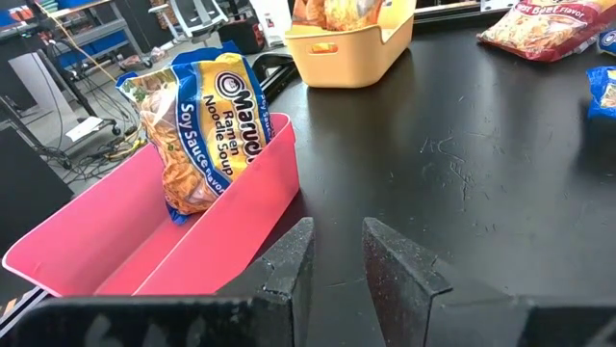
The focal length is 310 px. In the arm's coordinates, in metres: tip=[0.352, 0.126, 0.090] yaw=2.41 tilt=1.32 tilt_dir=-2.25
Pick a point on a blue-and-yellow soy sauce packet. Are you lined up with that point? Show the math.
Blue-and-yellow soy sauce packet: pixel (208, 130)
Where the gripper would land if lowered straight down: below the picture
Error right in the picture: about -0.098 m
Error up in the picture: about 0.150 m
Picture right, in the arm's axes = (cos(yaw), sin(yaw)) = (cos(2.41), sin(2.41)) = (-0.744, 0.668)
Picture up, in the arm's axes = (-sin(yaw), cos(yaw)) = (-0.668, -0.744)
Move = error right * picture right + error up * picture up = -0.098 * (-0.744, 0.668) + 0.150 * (-0.668, -0.744) = (-0.027, -0.177) m
New position = tip + move = (0.352, 0.126) + (-0.027, -0.177) = (0.325, -0.051) m
Length of the move = sqrt((-0.027)^2 + (-0.177)^2) = 0.179 m
Lined up (within 0.02 m)? 0.179 >= 0.02, so no
